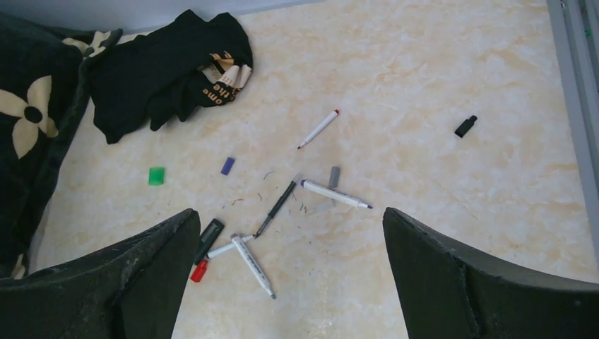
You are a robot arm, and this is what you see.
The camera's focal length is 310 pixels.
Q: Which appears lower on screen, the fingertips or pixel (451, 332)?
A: pixel (451, 332)
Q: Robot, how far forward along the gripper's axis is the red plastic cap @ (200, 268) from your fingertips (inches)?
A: 4.3
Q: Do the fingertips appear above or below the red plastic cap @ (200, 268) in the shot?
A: above
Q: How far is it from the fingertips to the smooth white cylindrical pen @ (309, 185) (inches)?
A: 12.4
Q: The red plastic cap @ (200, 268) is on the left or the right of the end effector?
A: left
